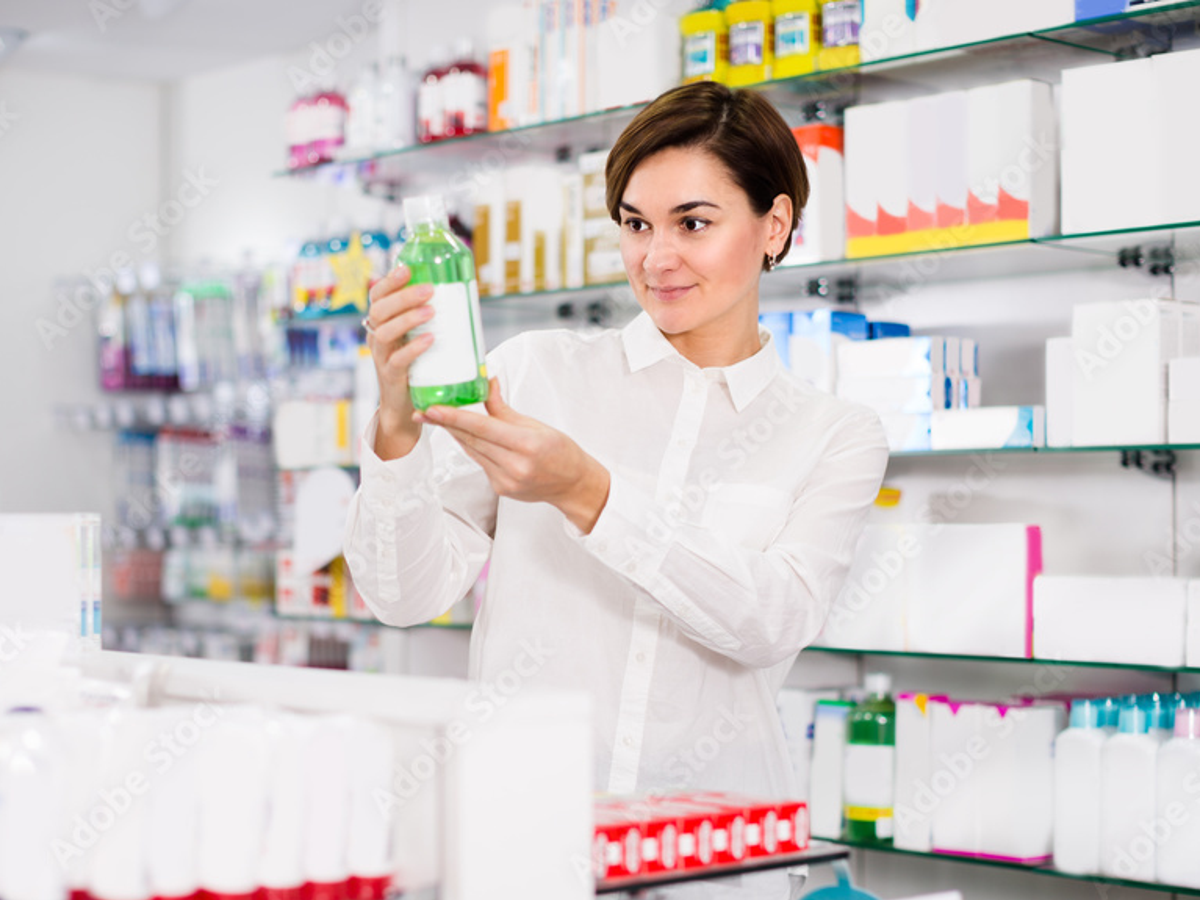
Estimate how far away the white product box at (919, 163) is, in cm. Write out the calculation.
Edges: (921, 97), (921, 246)
Actual size ≈ 28.0 cm
Apparent size = 246 − 97 = 149 px
Focal length ≈ 1610 px
Distance from the camera = focal length × actual size ÷ apparent size = 1610 × 28.0 ÷ 149 = 302.6 cm
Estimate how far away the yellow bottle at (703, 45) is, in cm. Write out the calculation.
Edges: (702, 9), (706, 80)
Actual size ≈ 14.6 cm
Apparent size = √((706 − 702)² + (80 − 9)²) = 71 px
Distance from the camera = focal length × actual size ÷ apparent size = 1610 × 14.6 ÷ 71 = 331.1 cm
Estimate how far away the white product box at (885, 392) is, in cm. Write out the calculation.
Edges: (836, 394), (931, 390)
Actual size ≈ 18.3 cm
Apparent size = √((931 − 836)² + (394 − 390)²) = 95 px
Distance from the camera = focal length × actual size ÷ apparent size = 1610 × 18.3 ÷ 95 = 310.1 cm
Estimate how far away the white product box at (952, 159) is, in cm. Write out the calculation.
Edges: (950, 92), (949, 245)
Actual size ≈ 28.4 cm
Apparent size = √((950 − 949)² + (245 − 92)²) = 153 px
Distance from the camera = focal length × actual size ÷ apparent size = 1610 × 28.4 ÷ 153 = 298.8 cm
